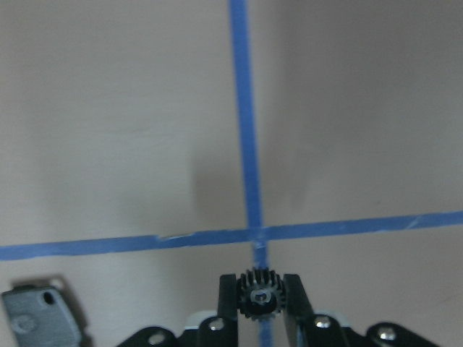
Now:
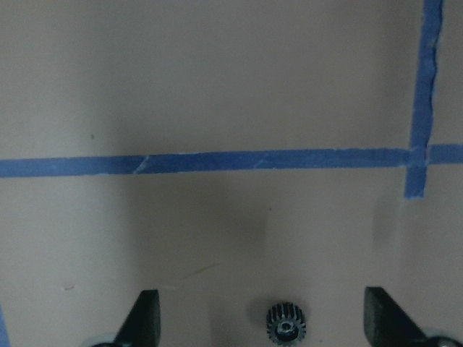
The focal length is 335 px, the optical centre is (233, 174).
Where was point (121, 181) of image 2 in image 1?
[394, 236]
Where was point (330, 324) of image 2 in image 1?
out of view
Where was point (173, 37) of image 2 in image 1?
[451, 127]
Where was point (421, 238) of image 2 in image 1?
out of view
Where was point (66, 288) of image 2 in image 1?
hidden
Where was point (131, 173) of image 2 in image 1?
[403, 229]
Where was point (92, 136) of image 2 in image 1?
[377, 202]
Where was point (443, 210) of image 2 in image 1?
out of view
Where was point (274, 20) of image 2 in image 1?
out of view
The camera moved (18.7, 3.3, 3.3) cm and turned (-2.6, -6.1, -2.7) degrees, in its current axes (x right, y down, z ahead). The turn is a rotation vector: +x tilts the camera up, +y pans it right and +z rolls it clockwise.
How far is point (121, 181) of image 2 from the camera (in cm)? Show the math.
In image 1: (394, 236)
Lens distortion: small
With the camera's turn undone = (394, 236) rotated by (2.6, 6.1, 2.7) degrees = (436, 232)
Disparity in x = 436 − 121 = 315 px
Pixels from centre = 436 − 233 = 203 px
Depth = (focal length × move right − pixels from centre × move ahead) / disparity = (335 × 18.7 − 203 × 3.3) / 315 = (6264.5 − 669.9) / 315 = 5594.6 / 315 = 17.8 cm
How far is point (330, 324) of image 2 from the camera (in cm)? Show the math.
In image 1: out of view, so can't triangulate
Depth ≈ 19.3 cm
